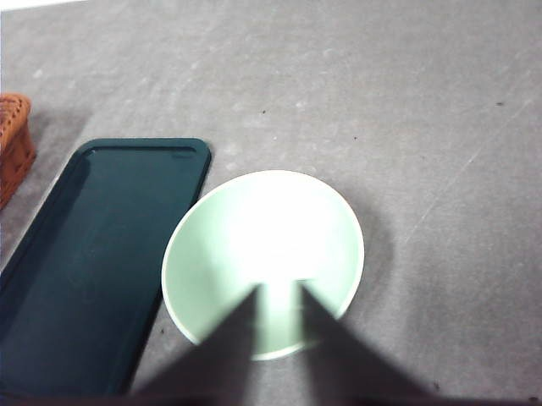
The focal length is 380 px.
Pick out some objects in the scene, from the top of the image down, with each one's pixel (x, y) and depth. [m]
- brown wicker basket: [17, 150]; 0.402 m
- light green plate: [275, 230]; 0.313 m
- dark green tray: [80, 292]; 0.323 m

